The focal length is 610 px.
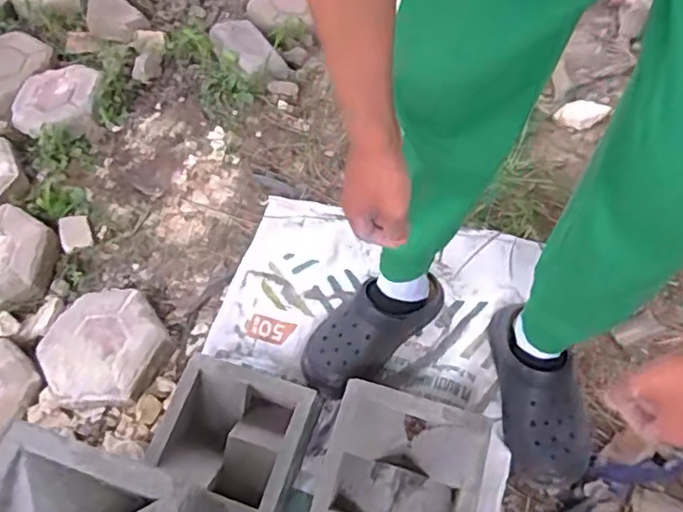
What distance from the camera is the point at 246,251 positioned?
1101 mm

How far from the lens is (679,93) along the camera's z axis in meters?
0.501

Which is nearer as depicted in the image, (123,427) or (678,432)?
(678,432)

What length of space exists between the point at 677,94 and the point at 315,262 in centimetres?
66.4

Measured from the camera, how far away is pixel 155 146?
1.212m

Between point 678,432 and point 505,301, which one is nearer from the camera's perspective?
point 678,432

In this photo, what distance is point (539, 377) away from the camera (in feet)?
2.894

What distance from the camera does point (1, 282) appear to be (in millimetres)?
1028

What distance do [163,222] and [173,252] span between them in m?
0.074

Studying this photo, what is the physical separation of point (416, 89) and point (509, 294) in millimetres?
520

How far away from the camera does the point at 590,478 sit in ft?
2.842

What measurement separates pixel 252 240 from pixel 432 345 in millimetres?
373

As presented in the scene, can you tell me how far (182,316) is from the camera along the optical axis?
3.393ft

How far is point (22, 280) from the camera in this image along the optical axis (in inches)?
40.95

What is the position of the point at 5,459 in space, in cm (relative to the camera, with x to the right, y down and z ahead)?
(-30.9, 18.7, 54.2)

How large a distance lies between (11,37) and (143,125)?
44.2 cm

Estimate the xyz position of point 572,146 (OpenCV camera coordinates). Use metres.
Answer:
(0.441, -0.211, 1.207)

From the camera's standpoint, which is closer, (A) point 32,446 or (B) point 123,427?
(A) point 32,446

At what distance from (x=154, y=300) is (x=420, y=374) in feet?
1.549

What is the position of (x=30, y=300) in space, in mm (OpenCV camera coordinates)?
(-544, 79, 1033)

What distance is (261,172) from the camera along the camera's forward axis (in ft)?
3.901

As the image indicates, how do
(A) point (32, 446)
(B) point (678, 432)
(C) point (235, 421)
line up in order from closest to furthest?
(B) point (678, 432) < (A) point (32, 446) < (C) point (235, 421)

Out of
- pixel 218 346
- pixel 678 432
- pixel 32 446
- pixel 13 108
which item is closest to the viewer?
pixel 678 432
